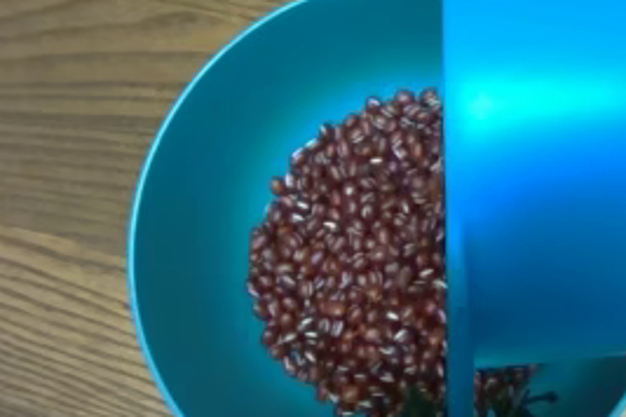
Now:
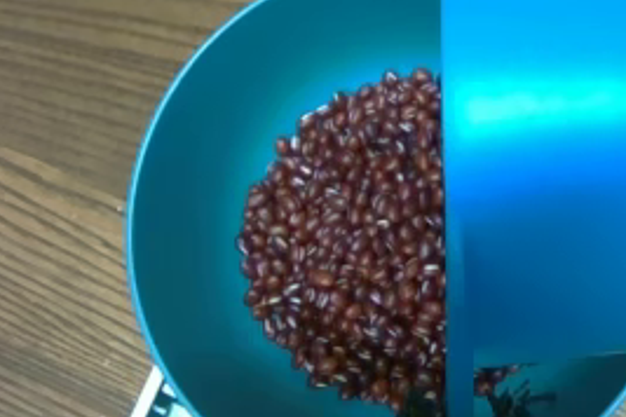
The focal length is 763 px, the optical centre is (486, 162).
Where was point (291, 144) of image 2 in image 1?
[286, 182]
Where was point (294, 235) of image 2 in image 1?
[300, 271]
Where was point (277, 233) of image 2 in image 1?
[284, 271]
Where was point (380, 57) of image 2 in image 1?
[362, 84]
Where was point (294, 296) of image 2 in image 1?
[308, 330]
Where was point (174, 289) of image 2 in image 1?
[187, 341]
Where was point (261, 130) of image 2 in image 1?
[253, 172]
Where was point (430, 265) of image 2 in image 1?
[438, 281]
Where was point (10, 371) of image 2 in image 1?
out of view
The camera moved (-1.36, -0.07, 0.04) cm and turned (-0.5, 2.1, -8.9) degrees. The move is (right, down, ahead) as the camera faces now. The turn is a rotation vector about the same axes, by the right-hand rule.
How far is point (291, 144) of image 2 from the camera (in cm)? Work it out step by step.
Same point in image 1: (286, 182)
Lens distortion: small
Without the rotation = (286, 182) rotated by (0.5, -2.1, 8.9) degrees = (256, 142)
Disparity in x = 256 - 291 = -35 px
Pixels from centre = 256 - 486 = -230 px
Depth = (focal length * move right - pixels from centre * move ahead) / disparity = (763 * (-1.36) - (-230) * 0.04) / (-35) = (-1037.68 - (-9.2)) / (-35) = -1028.48 / (-35) = 29.4 cm
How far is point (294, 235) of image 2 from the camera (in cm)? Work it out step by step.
Same point in image 1: (300, 271)
Lens distortion: small
Without the rotation = (300, 271) rotated by (0.5, -2.1, 8.9) degrees = (256, 233)
Disparity in x = 256 - 294 = -38 px
Pixels from centre = 256 - 486 = -230 px
Depth = (focal length * move right - pixels from centre * move ahead) / disparity = (763 * (-1.36) - (-230) * 0.04) / (-38) = (-1037.68 - (-9.2)) / (-38) = -1028.48 / (-38) = 27.1 cm
